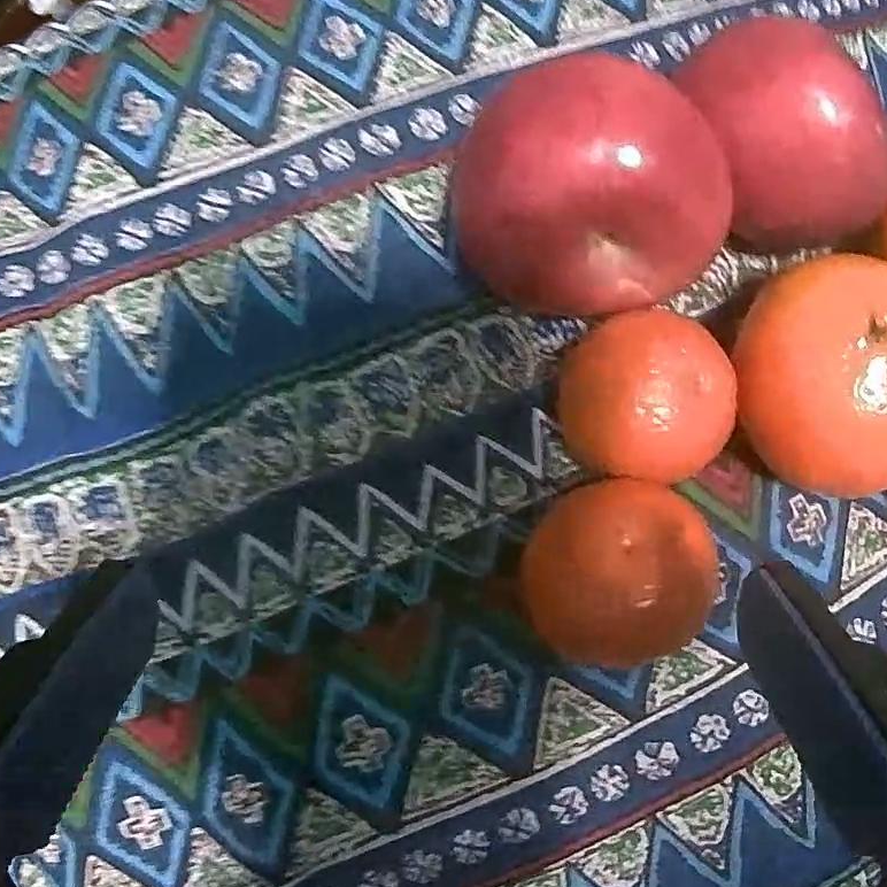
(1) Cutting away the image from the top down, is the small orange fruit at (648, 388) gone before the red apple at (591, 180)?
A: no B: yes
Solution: A
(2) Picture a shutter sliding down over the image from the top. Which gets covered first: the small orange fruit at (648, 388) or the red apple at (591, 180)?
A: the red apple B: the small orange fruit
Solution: A
